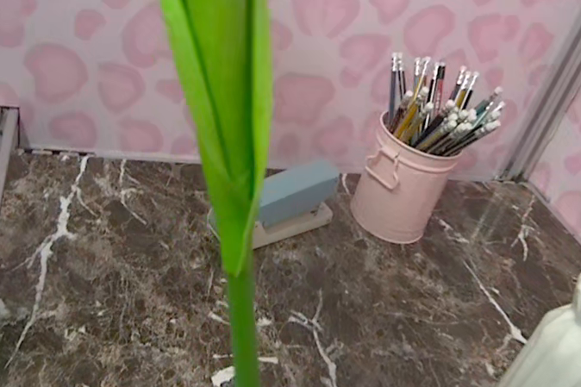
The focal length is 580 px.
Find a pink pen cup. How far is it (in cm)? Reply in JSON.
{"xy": [403, 179], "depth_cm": 61.6}
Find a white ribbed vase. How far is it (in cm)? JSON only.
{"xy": [565, 380], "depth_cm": 36.4}
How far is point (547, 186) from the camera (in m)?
0.867
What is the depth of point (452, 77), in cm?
80.4
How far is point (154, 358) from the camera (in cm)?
46.4
